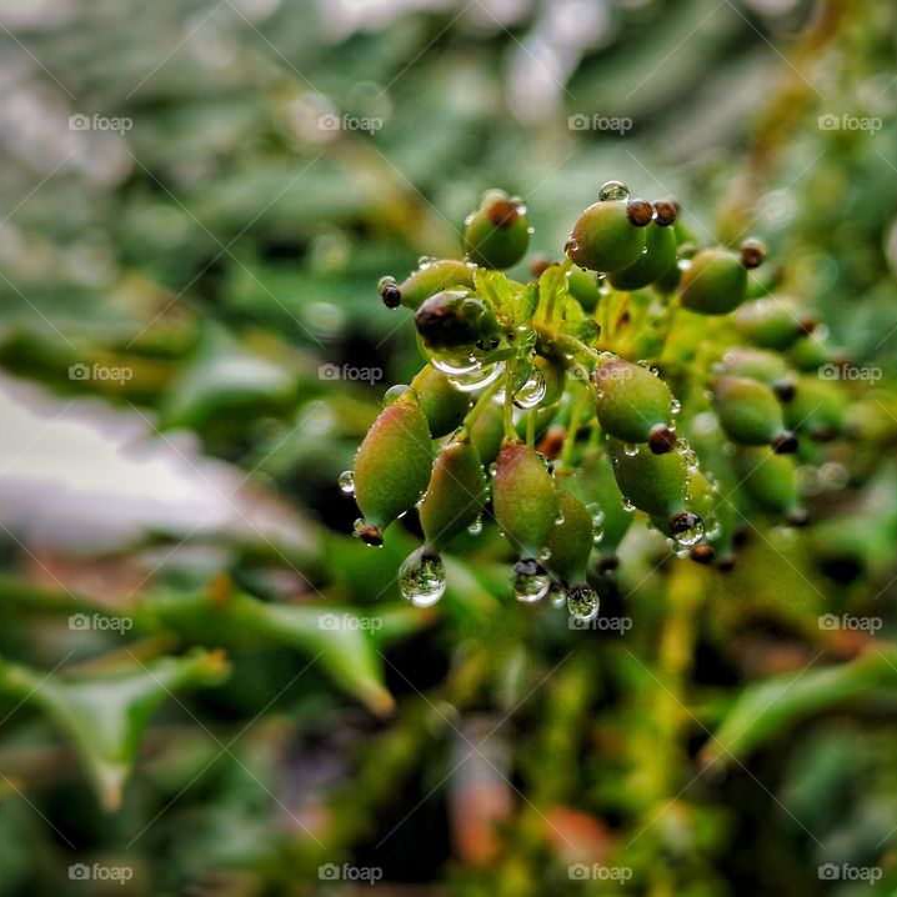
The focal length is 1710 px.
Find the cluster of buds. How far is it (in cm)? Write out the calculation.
Position in the image: (592, 399)
Edges: (345, 474), (821, 342)
Size in the image = √((821 − 345)² + (474 − 342)²) = 494 px
True size ≈ 2.8 cm
Distance from the camera = focal length × true size ÷ size in the image = 1710 × 2.8 ÷ 494 = 9.7 cm
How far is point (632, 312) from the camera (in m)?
0.110
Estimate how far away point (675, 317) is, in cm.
11.1
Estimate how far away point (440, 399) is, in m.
0.094
